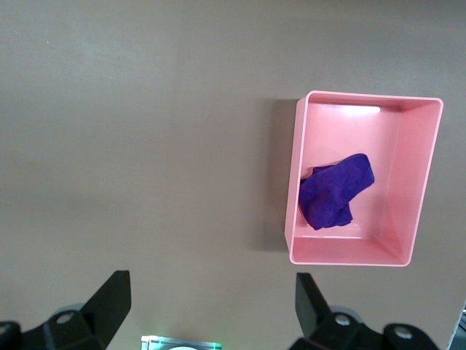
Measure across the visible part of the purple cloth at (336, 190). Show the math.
True span ≈ 13.7 cm
Edge pixels: (328, 165), (347, 224)
Span in pixels = √((347 - 328)² + (224 - 165)²) = 62 px
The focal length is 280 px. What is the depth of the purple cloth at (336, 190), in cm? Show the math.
Distance = focal length · true span / span in pixels = 280 · 13.7 / 62 = 61.9 cm
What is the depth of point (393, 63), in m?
0.56
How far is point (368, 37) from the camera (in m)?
0.54
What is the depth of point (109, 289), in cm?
12.7
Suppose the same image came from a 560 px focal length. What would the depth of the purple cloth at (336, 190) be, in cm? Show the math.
Distance = focal length · true span / span in pixels = 560 · 13.7 / 62 = 123.7 cm
